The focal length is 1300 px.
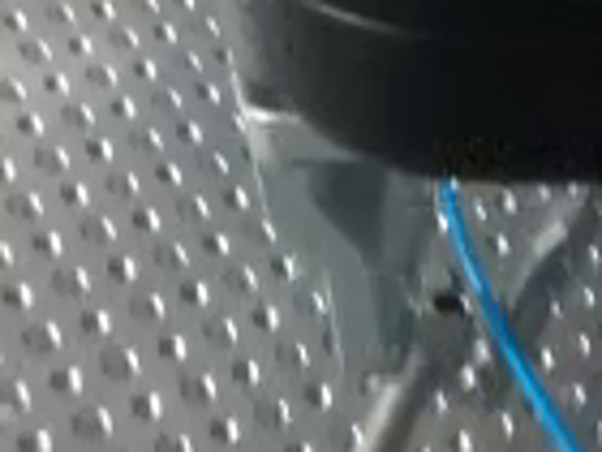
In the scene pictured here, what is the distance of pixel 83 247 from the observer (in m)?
0.371

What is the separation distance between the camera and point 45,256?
1.201ft

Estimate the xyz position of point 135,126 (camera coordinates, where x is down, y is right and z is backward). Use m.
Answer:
(-0.029, -0.048, -0.407)

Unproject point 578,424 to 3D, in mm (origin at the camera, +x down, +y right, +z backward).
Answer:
(57, 79, -367)

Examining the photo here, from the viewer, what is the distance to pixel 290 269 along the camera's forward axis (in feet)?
1.252

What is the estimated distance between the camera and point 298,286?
37.8 cm

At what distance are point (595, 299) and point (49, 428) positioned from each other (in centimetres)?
17.0

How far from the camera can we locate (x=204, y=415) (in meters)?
0.341

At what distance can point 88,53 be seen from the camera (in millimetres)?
423

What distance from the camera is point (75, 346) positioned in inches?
13.70

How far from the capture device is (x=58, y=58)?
16.48 inches

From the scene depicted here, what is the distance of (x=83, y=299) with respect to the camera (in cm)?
35.8

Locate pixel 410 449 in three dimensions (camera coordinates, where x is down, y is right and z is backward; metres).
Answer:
(0.060, 0.029, -0.349)

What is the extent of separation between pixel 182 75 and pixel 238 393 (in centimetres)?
12.2
